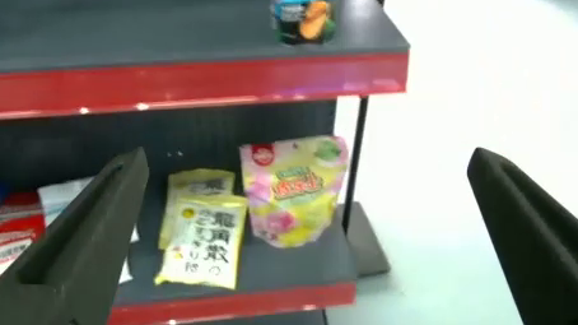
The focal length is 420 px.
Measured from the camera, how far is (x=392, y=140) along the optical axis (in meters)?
1.831

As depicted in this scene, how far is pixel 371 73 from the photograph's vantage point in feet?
1.368

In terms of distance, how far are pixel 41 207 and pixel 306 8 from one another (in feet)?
2.118

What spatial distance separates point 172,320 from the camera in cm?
68.1

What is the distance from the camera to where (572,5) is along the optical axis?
2810 millimetres

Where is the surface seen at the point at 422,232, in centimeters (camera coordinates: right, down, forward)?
(47.2, 25.1, 150.0)

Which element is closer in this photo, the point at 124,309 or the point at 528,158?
the point at 124,309

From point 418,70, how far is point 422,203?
2.858 feet

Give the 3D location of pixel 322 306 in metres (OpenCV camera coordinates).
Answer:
(0.059, 0.249, 0.719)

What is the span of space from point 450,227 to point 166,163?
1.091 metres

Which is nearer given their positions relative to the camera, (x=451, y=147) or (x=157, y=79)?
(x=157, y=79)

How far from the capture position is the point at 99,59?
0.383m

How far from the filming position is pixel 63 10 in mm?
485

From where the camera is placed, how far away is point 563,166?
179.1 cm

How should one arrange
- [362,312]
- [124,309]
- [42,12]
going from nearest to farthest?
[42,12] → [124,309] → [362,312]

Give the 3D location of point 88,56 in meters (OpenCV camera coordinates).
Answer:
(-0.185, -0.098, 0.388)

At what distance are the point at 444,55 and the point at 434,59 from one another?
0.073 m

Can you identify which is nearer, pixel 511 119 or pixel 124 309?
pixel 124 309

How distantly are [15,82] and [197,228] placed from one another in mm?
425

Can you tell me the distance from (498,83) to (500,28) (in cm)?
57.7

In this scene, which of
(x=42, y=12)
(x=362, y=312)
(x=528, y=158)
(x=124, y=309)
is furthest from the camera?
(x=528, y=158)

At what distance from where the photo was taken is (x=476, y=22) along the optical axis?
8.481 ft

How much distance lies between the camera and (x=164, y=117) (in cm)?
78.8
